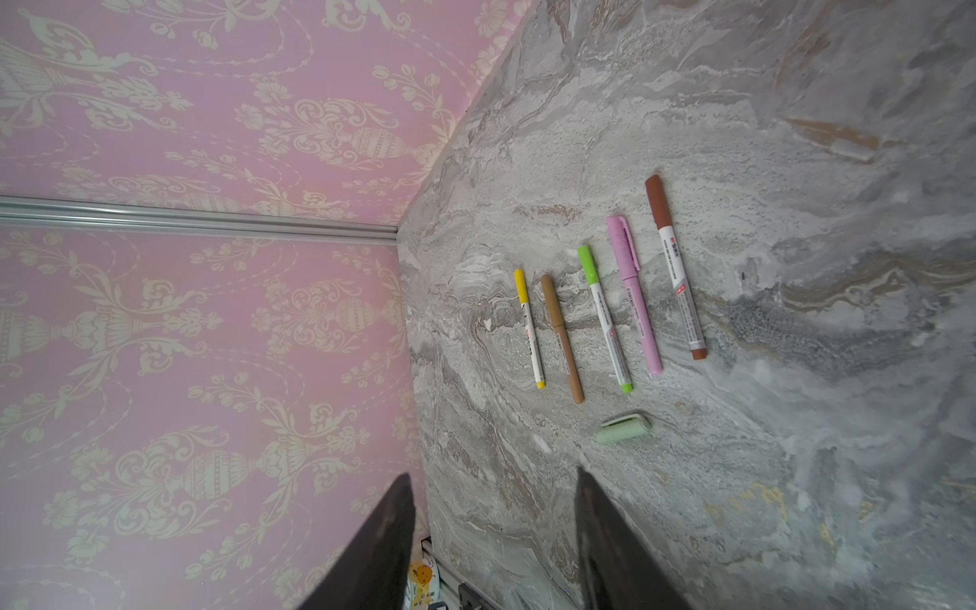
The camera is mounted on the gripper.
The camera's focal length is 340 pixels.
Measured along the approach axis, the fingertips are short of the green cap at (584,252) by 0.264 m.
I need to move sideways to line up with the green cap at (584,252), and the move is 0.098 m to the right.
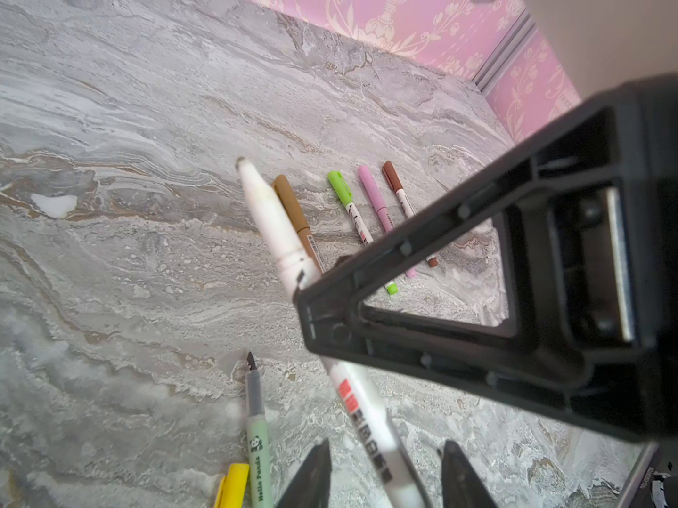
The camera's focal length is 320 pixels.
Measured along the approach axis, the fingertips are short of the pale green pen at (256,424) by 0.078 m.
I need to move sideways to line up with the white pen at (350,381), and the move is 0.010 m to the left.
